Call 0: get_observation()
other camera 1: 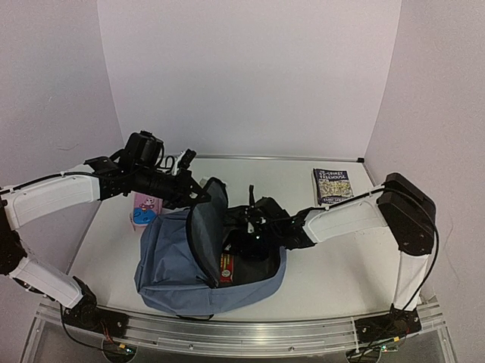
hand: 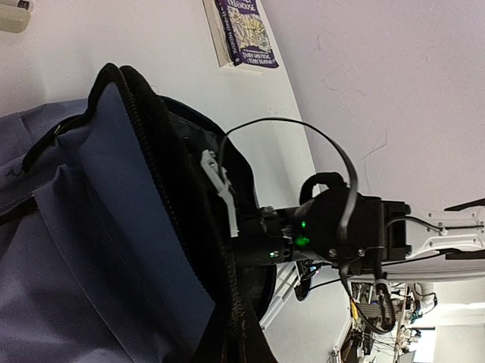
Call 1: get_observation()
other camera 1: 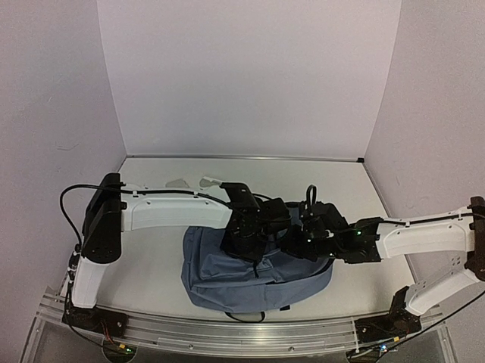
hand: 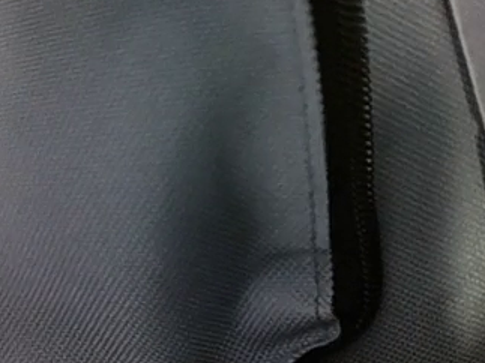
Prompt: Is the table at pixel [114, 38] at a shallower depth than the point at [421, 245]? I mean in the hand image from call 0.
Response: No

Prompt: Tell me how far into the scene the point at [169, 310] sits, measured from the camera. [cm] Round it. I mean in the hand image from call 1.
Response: 9 cm

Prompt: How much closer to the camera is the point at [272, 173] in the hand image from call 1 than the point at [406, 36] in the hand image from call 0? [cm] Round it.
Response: 39 cm

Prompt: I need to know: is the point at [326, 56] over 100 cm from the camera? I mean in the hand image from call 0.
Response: No

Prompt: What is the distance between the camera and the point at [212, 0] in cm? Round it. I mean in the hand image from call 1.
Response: 10 cm

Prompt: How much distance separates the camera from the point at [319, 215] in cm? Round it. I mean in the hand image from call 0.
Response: 19 cm

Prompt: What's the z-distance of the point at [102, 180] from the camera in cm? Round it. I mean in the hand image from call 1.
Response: 10 cm

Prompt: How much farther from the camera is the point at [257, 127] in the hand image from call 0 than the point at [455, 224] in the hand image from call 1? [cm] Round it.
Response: 43 cm

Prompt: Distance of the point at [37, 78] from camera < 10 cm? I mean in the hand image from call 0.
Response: No

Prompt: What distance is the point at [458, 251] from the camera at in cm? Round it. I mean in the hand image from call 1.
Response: 9 cm

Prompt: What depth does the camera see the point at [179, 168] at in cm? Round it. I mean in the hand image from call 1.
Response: 10 cm

